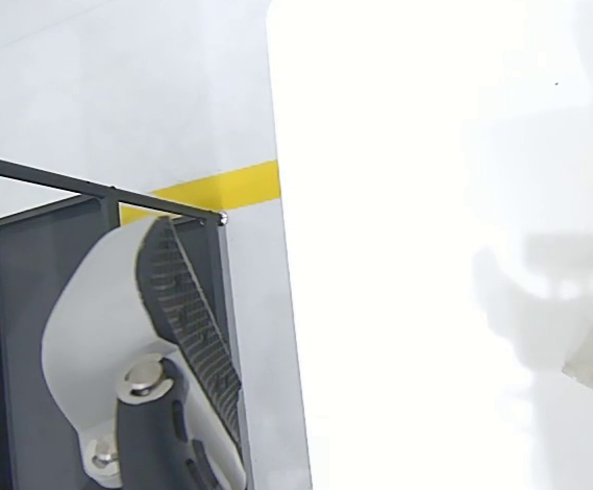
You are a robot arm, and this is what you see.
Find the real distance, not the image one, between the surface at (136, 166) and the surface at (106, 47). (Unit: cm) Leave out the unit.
38.8
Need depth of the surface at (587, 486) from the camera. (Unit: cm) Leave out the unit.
37.1
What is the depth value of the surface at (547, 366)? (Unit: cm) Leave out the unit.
39.6
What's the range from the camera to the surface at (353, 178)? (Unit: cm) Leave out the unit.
49.9
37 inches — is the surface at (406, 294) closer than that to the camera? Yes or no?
Yes
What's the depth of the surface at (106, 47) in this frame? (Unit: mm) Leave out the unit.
1565
